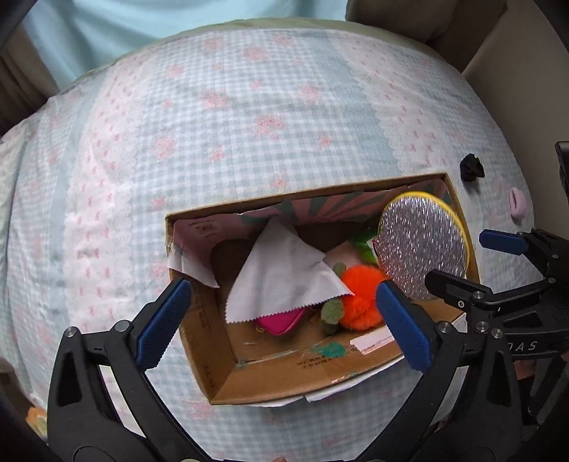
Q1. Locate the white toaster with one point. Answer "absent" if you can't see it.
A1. absent

Q2. Locate a grey cloth and estimate the distance from the camera (inches). Answer "absent" if you can't see it.
A2. (x=285, y=274), 8.5 in

Q3. Where in the image can you see the orange pom-pom? Answer "absent" if you can't see it.
A3. (x=359, y=302)

Q4. Is the point at (x=141, y=59) nearer to the point the photo was taken from than the open cardboard box at (x=270, y=377)? Answer "absent" if you can't see it.
A4. no

